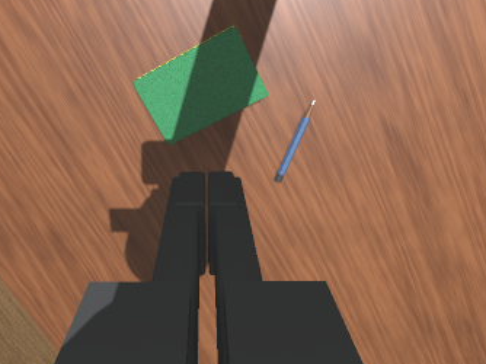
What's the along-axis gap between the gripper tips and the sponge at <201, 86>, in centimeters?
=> about 25.2 centimeters
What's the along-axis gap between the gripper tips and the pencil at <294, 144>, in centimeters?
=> about 26.8 centimeters
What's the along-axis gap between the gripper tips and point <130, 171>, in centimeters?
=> about 28.5 centimeters
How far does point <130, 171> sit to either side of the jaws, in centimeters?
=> 8.3 centimeters left
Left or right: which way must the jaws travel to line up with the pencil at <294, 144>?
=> right
